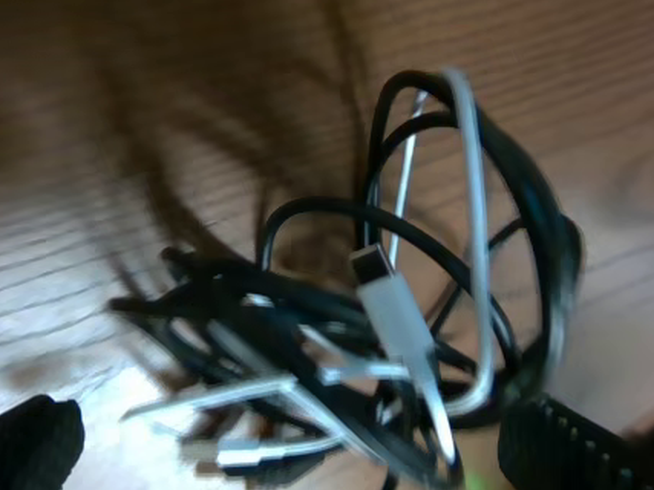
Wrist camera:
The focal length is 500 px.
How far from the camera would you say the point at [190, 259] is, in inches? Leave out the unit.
6.5

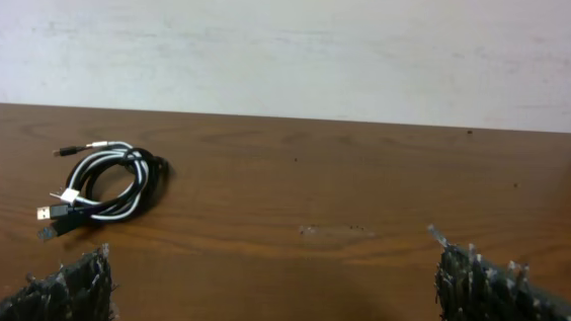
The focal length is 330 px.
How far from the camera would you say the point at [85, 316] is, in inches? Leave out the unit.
3.2

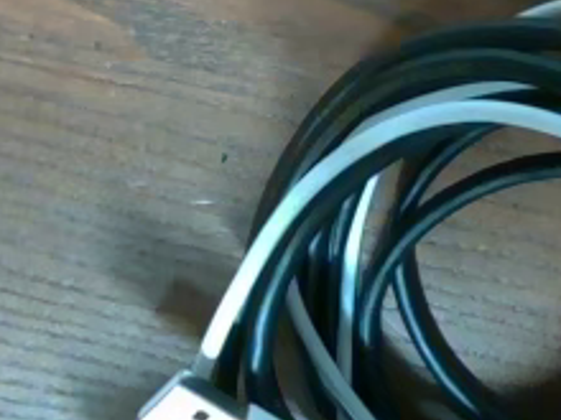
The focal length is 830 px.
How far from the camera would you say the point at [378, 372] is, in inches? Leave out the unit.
6.4

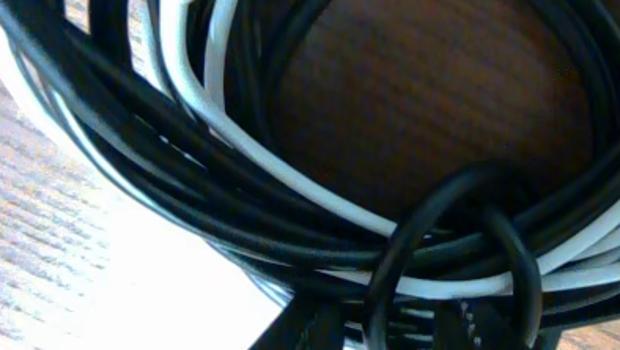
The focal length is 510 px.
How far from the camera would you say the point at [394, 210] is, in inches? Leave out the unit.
4.1

